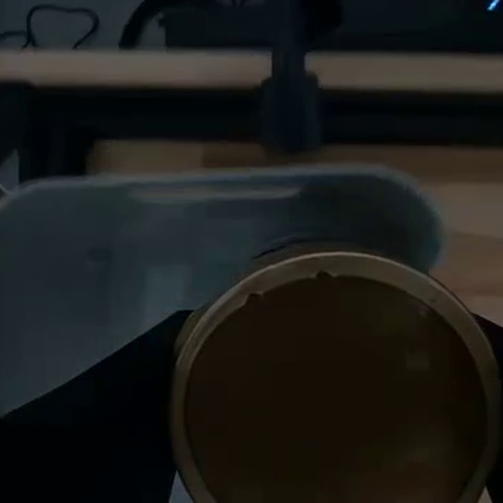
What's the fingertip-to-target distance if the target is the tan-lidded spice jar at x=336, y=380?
Something like 2.8 centimetres.

